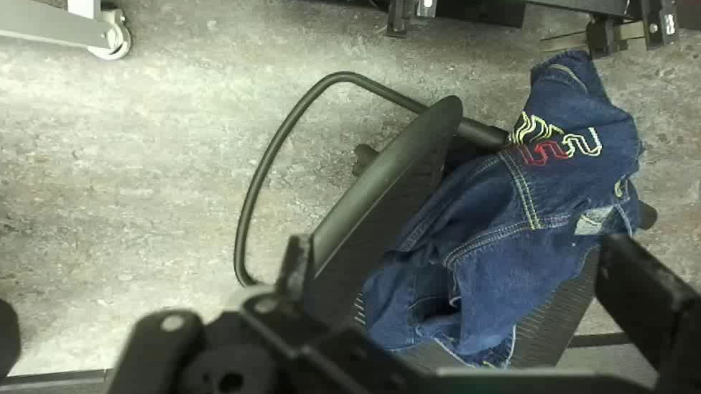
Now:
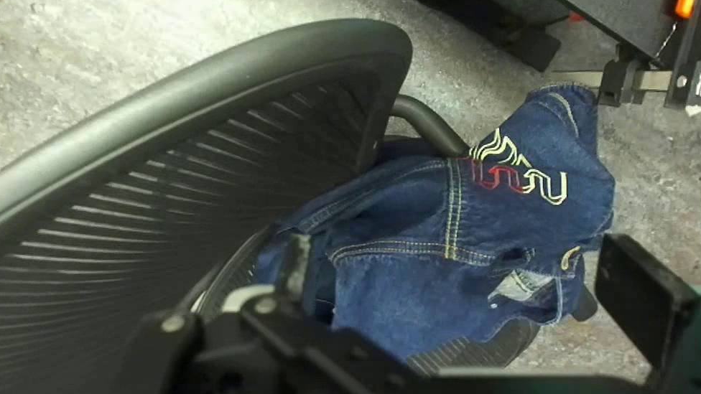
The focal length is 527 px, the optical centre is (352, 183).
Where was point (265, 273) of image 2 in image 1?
[371, 296]
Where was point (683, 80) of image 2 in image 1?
[654, 26]
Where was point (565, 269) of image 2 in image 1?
[620, 196]
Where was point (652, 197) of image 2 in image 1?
[659, 90]
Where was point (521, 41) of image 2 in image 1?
[492, 8]
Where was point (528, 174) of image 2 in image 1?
[565, 140]
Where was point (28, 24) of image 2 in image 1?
[76, 169]
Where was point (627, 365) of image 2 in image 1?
[699, 243]
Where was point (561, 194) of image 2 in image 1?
[597, 146]
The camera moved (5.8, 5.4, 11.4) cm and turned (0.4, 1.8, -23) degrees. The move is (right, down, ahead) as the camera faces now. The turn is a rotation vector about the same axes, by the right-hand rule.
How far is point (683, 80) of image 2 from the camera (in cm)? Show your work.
In image 1: (654, 26)
Lens distortion: small
With the camera's turn undone = (654, 26) rotated by (-0.4, -1.8, 23) degrees = (668, 157)
Parallax in y = 157 - 80 = 77 px
Pixels from centre = 157 - 183 = -26 px
Depth = (focal length * move down - pixels from centre * move ahead) / parallax = (527 * 5.4 - (-26) * 11.4) / 77 = (2845.8 - (-296.4)) / 77 = 3142.2 / 77 = 40.8 cm
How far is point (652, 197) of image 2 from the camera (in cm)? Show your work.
In image 1: (659, 90)
Lens distortion: small
With the camera's turn undone = (659, 90) rotated by (-0.4, -1.8, 23) degrees = (648, 217)
Parallax in y = 217 - 197 = 20 px
Pixels from centre = 217 - 183 = 34 px
Depth = (focal length * move down - pixels from centre * move ahead) / parallax = (527 * 5.4 - 34 * 11.4) / 20 = (2845.8 - 387.6) / 20 = 2458.2 / 20 = 122.9 cm
